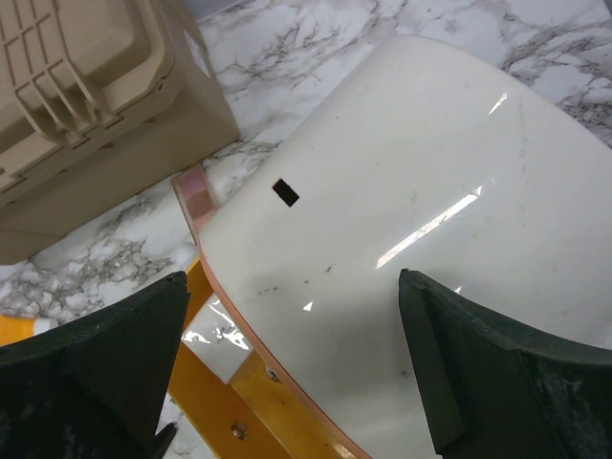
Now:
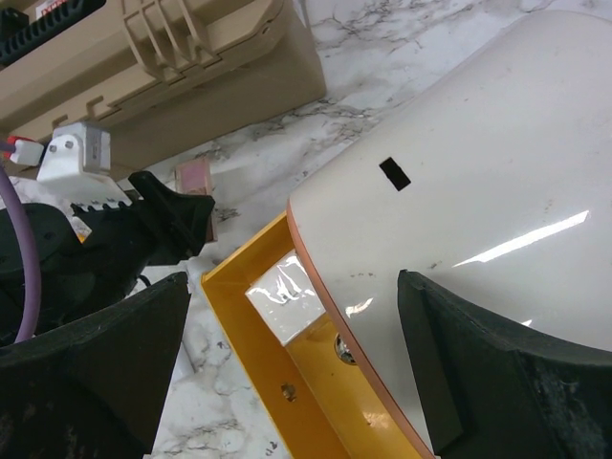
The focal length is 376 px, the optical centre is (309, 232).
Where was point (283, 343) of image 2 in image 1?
[225, 381]
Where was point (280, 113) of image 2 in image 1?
[200, 159]
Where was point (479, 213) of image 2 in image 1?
[360, 214]
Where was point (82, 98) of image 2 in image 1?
out of view
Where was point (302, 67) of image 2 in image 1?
[209, 112]
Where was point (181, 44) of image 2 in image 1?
[78, 108]
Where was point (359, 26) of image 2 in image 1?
[260, 68]
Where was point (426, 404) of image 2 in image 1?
on the gripper
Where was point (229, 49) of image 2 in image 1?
[128, 104]
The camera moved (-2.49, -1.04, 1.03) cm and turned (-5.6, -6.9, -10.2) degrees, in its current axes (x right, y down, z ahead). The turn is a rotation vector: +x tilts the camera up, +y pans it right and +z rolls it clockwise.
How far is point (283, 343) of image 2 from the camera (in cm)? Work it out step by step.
In image 1: (225, 381)
Lens distortion: small
With the camera's turn undone = (225, 381) rotated by (5.6, 6.9, 10.2) degrees = (253, 325)
Disparity in x = 253 - 283 = -30 px
Pixels from centre = 253 - 309 = -56 px
Depth = (focal length · move right - pixels from centre · move ahead) / disparity = (376 · (-2.49) - (-56) · 1.03) / (-30) = (-936.24 - (-57.68)) / (-30) = -878.56 / (-30) = 29.3 cm
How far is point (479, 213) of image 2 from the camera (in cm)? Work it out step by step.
In image 1: (360, 214)
Lens distortion: small
With the camera's turn undone = (360, 214) rotated by (5.6, 6.9, 10.2) degrees = (413, 190)
Disparity in x = 413 - 479 = -66 px
Pixels from centre = 413 - 309 = 104 px
Depth = (focal length · move right - pixels from centre · move ahead) / disparity = (376 · (-2.49) - 104 · 1.03) / (-66) = (-936.24 - 107.12) / (-66) = -1043.36 / (-66) = 15.8 cm
